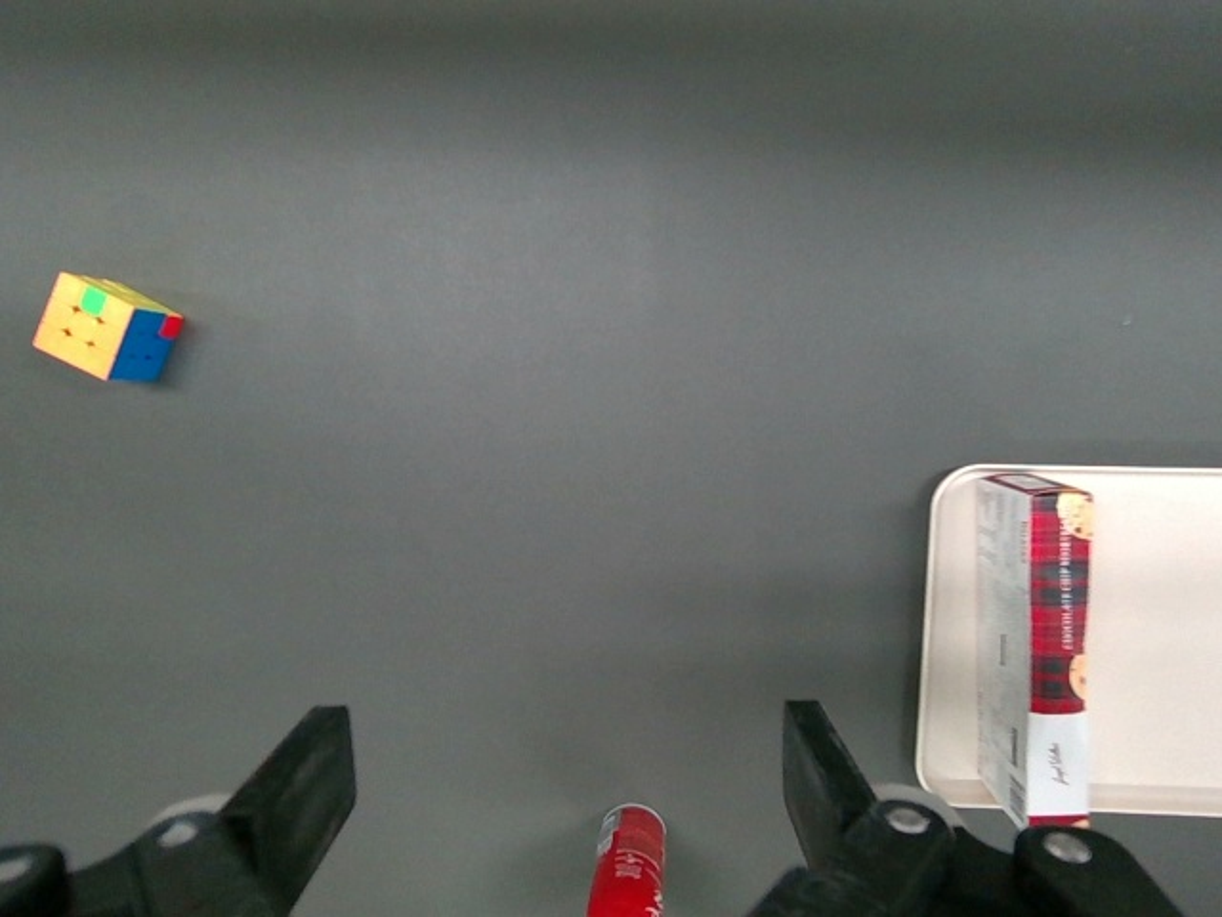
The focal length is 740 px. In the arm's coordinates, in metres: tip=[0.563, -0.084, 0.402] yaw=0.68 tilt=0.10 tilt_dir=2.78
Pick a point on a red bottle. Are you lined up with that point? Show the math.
Red bottle: pixel (631, 864)
Going straight down, the gripper lands at: (623, 495)
Gap right in the picture ≈ 0.005 m
Gap up in the picture ≈ -0.253 m
Picture right, in the arm's axes = (cos(yaw), sin(yaw)) = (cos(0.68), sin(0.68)) = (0.778, 0.629)
Picture up, in the arm's axes = (-sin(yaw), cos(yaw)) = (-0.629, 0.778)
Move = gap right × picture right + gap up × picture up = 0.005 × (0.778, 0.629) + (-0.253) × (-0.629, 0.778) = (0.163, -0.194) m
New position = tip + move = (0.563, -0.084) + (0.163, -0.194) = (0.726, -0.278) m
Length of the move = √(0.163² + (-0.194)²) = 0.253 m
Lined up (within 0.02 m)? 0.253 ≥ 0.02, so no
